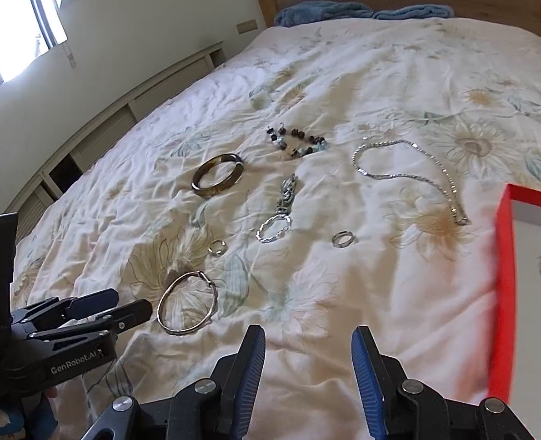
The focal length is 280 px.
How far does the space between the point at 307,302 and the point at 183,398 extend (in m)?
0.149

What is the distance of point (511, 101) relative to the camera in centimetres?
33.9

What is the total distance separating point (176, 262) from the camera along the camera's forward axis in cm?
29.1

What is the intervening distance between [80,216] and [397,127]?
590 millimetres

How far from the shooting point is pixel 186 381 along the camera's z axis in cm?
18.9

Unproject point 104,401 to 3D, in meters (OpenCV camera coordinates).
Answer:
(-0.152, 0.146, 0.174)

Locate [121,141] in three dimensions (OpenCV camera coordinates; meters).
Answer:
(-0.516, -0.284, 0.846)

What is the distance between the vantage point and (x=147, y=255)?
11.68 inches

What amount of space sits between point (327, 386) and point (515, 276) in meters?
0.143

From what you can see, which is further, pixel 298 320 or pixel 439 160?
pixel 439 160

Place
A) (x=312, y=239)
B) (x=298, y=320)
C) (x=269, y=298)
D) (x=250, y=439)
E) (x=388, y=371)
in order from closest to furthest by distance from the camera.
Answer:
1. (x=388, y=371)
2. (x=250, y=439)
3. (x=298, y=320)
4. (x=269, y=298)
5. (x=312, y=239)

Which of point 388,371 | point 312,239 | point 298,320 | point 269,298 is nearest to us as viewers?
point 388,371

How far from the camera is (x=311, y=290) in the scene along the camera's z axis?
0.697ft

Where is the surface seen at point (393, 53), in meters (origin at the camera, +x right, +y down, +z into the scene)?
(0.323, -0.490, 0.643)

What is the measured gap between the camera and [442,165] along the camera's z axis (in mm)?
259

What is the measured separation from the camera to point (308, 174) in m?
0.329

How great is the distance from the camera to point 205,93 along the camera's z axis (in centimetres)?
84.8

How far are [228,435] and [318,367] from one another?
124mm

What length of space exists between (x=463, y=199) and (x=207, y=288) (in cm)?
26.2

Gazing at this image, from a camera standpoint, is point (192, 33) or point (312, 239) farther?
point (192, 33)

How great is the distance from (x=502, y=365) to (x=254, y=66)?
1.081m

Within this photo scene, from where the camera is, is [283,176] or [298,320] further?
[283,176]

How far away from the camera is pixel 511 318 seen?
0.359 feet
